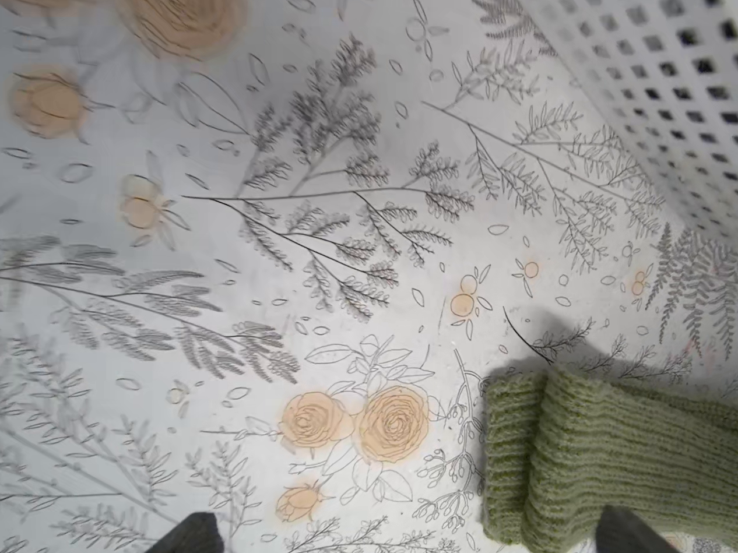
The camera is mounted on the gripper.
Operator: Taking the olive-green knitted scarf at (587, 445) as the reference, is the white perforated basket at (681, 37) farther or closer from the camera's point of view?
Robot: closer
Operator: In the photo, compared with the olive-green knitted scarf at (587, 445), is the white perforated basket at (681, 37) down or up?
Robot: up
Operator: From the camera's perspective, does the white perforated basket at (681, 37) sit right or left of the hand?
Robot: right
